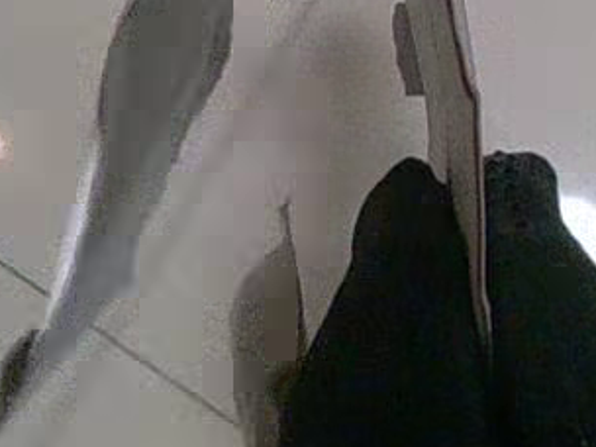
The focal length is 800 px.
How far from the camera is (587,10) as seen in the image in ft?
1.936

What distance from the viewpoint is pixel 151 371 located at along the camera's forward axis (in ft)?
2.093

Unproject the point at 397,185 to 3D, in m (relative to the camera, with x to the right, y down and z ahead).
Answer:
(0.011, -0.004, 0.089)

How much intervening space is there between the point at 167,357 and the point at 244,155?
0.545ft

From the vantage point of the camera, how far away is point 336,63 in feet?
1.959

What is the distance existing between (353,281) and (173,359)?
0.583 metres

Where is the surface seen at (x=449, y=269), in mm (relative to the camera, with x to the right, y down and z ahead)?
(14, 4, 72)

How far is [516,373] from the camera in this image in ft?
0.210

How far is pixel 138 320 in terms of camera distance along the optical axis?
645 mm

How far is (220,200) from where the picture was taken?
0.620 meters

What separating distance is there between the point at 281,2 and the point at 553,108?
22.5 cm

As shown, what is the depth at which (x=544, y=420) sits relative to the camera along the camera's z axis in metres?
0.061

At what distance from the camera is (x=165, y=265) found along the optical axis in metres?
0.631

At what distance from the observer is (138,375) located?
640 mm

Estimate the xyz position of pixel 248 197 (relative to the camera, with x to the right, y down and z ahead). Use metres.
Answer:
(-0.036, -0.021, 0.614)
